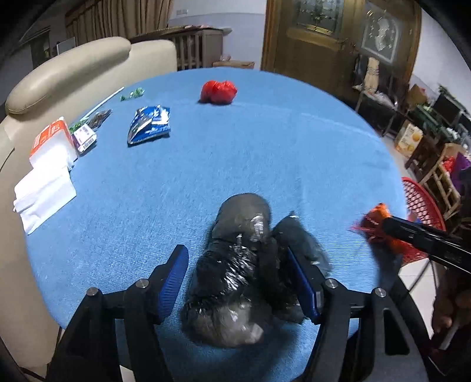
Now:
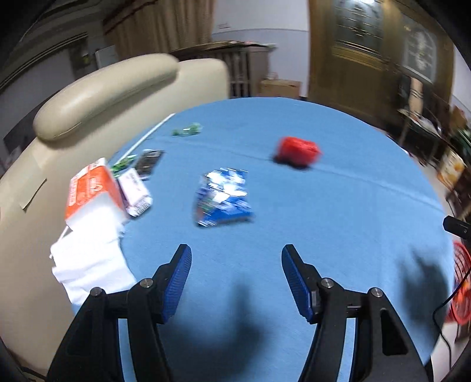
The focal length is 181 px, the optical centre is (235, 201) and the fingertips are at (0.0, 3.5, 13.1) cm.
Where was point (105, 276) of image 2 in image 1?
[54, 194]
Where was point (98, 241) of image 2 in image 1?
[51, 168]
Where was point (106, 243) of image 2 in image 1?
[57, 169]
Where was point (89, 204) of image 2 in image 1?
[49, 142]
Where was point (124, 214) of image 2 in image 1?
[75, 151]
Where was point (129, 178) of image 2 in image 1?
[81, 130]
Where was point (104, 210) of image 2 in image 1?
[59, 146]
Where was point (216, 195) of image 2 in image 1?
[145, 121]
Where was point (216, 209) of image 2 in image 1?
[143, 131]
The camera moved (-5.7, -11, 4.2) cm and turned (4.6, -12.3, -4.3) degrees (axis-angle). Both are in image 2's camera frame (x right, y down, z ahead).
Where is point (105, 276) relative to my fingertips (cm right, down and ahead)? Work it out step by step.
Match in image 1: (54, 194)
Lens distortion: too large to triangulate
Depth: about 17.1 cm
Right of the camera: about -16.4 cm
Down from the camera: about 9.5 cm
Offset = (right, down, depth) - fingertips = (-16.4, 9.5, 17.1) - (0.0, 3.5, 13.1) = (-16.4, 6.0, 4.0) cm
Between the fingers? no
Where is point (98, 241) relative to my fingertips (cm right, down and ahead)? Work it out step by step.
Match in image 1: (51, 168)
Lens distortion: too large to triangulate
Depth: about 18.6 cm
Right of the camera: about -18.2 cm
Down from the camera: about 5.3 cm
Offset = (right, down, depth) - fingertips = (-18.2, 5.3, 18.6) - (0.0, 3.5, 13.1) = (-18.2, 1.8, 5.5) cm
Between the fingers? no
